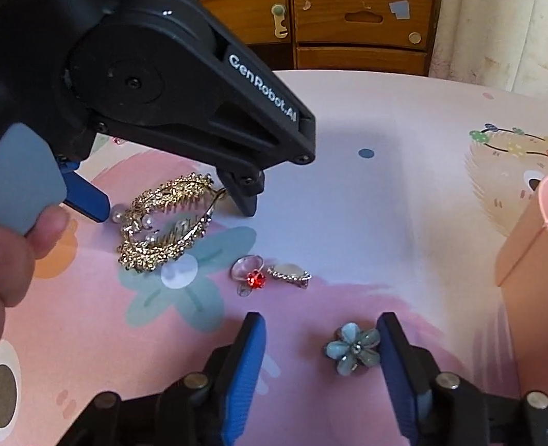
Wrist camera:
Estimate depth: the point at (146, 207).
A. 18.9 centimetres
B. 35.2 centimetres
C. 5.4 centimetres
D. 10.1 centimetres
A.
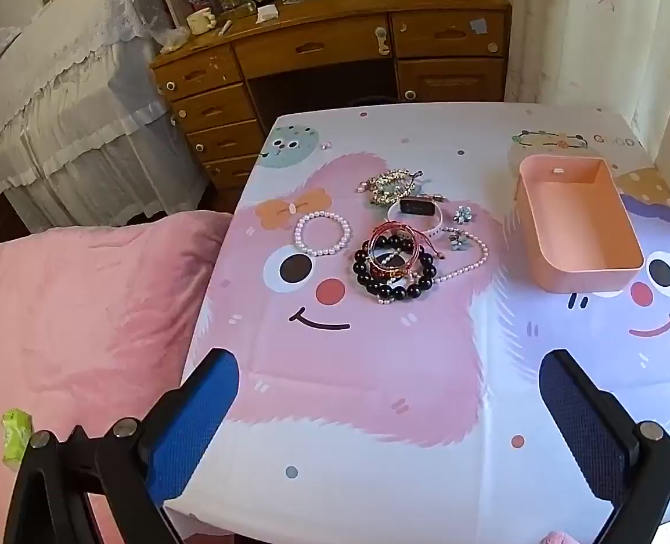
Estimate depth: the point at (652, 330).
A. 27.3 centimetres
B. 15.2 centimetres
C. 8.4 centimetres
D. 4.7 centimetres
A.
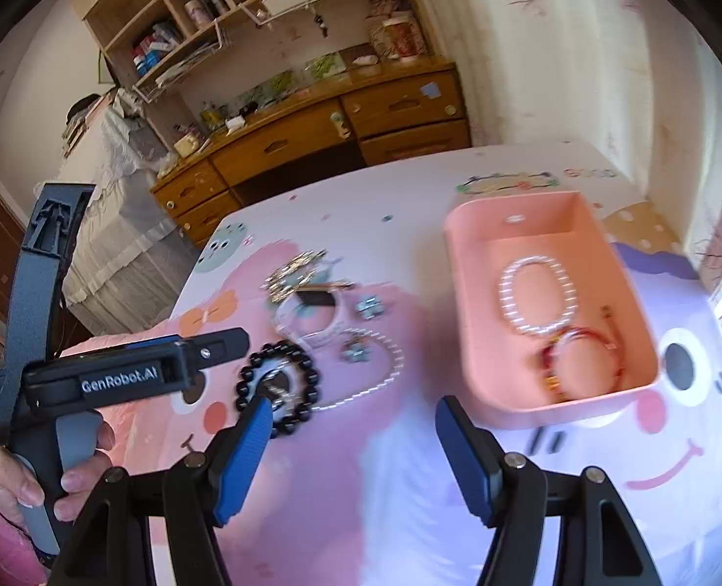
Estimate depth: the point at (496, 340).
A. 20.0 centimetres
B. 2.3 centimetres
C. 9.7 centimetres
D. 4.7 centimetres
A.
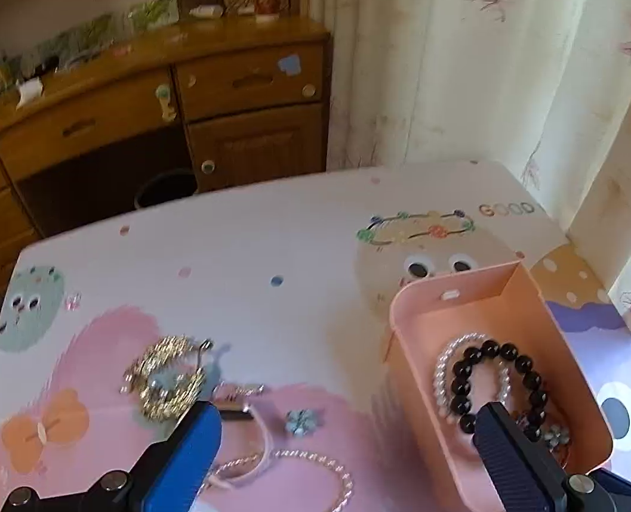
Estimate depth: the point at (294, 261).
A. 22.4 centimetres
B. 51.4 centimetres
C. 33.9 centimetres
C.
